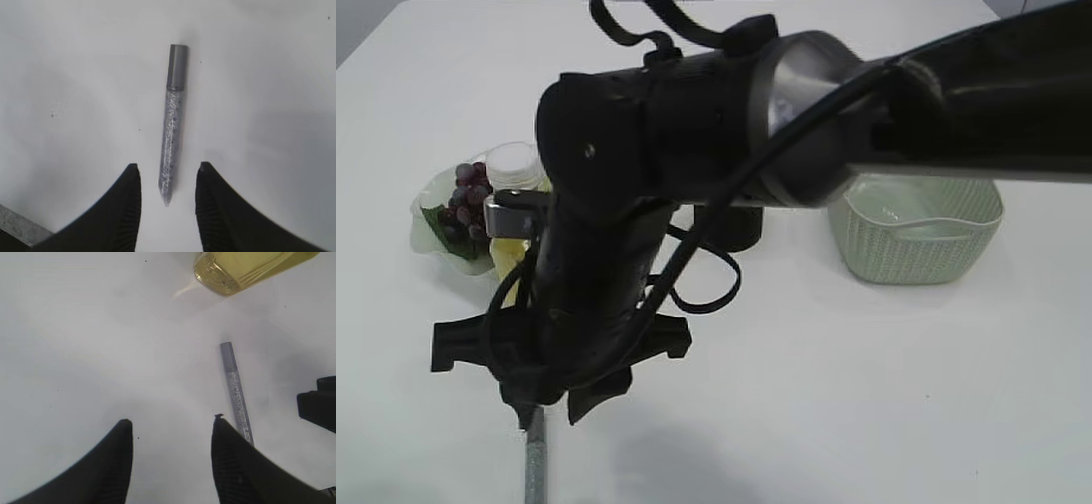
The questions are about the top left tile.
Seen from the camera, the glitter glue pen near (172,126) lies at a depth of 7.9 inches.
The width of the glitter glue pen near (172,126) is 0.6 inches.
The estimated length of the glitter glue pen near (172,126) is 5.4 inches.
